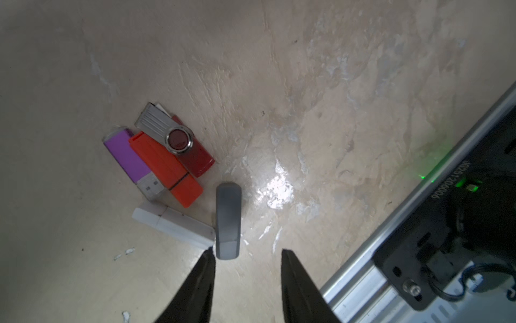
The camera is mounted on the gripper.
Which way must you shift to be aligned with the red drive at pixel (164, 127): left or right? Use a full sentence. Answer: To center on the red drive at pixel (164, 127), the arm must translate left.
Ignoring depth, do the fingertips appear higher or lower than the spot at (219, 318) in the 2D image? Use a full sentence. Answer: In the 2D image, the fingertips appear higher than the spot at (219, 318).
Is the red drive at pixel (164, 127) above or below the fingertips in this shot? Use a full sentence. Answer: In the shot, the red drive at pixel (164, 127) is above the fingertips.
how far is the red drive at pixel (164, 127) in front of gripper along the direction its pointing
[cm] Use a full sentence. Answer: For the fingertips to be even with the red drive at pixel (164, 127), the arm must advance 5.0 cm.
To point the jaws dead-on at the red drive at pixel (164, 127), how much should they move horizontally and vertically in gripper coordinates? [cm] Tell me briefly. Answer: Go 5.6 cm left and 5.2 cm up.
